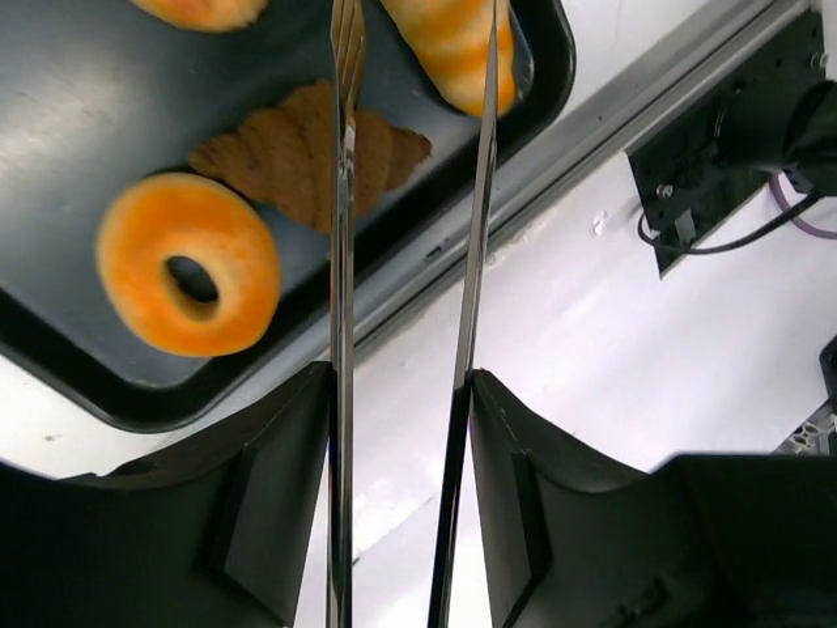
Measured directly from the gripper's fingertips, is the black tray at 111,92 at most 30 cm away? Yes.
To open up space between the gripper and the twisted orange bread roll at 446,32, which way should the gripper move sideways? left
